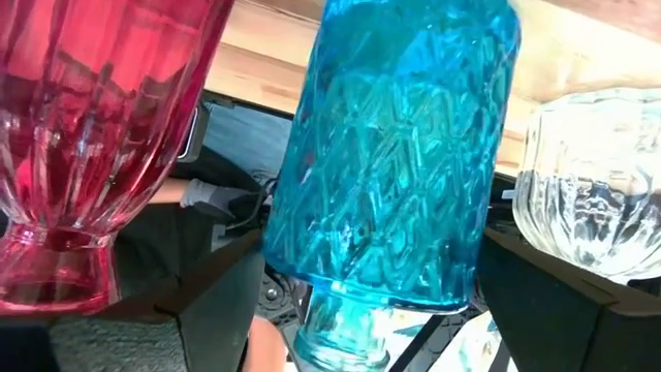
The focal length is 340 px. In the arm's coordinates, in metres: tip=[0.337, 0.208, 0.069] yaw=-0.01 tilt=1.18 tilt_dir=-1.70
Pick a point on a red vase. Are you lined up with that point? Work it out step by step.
Red vase: at (106, 60)
Going straight down, the gripper lands at: (430, 36)
Error right in the image ≈ -0.079 m
Error up in the image ≈ 0.028 m (measured in the arm's xy plane; from this camera angle, the point appears below the landing spot)
Image right, in the arm's axes = (cos(yaw), sin(yaw)) = (cos(-0.01), sin(-0.01)) = (1.000, -0.010)
Image up, in the arm's axes = (-sin(yaw), cos(yaw)) = (0.010, 1.000)
Move = error right * image right + error up * image up = -0.079 * (1.000, -0.010) + 0.028 * (0.010, 1.000) = (-0.079, 0.029) m
New position = tip + move = (0.337, 0.208) + (-0.079, 0.029) = (0.258, 0.237) m
Distance to move = sqrt((-0.079)^2 + 0.029^2) = 0.084 m
Lined up (within 0.02 m)? 0.084 >= 0.02, so no
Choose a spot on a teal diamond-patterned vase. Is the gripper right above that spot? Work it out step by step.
Teal diamond-patterned vase: at (382, 200)
Going straight down, the gripper lands at: (430, 36)
Error right in the image ≈ -0.003 m
Error up in the image ≈ 0.028 m (measured in the arm's xy plane; from this camera angle, the point appears below the landing spot)
Image right, in the arm's axes = (cos(yaw), sin(yaw)) = (cos(-0.01), sin(-0.01)) = (1.000, -0.010)
Image up, in the arm's axes = (-sin(yaw), cos(yaw)) = (0.010, 1.000)
Move = error right * image right + error up * image up = -0.003 * (1.000, -0.010) + 0.028 * (0.010, 1.000) = (-0.003, 0.028) m
New position = tip + move = (0.337, 0.208) + (-0.003, 0.028) = (0.334, 0.236) m
Distance to move = sqrt((-0.003)^2 + 0.028^2) = 0.028 m
Lined up (within 0.02 m)? 0.028 >= 0.02, so no
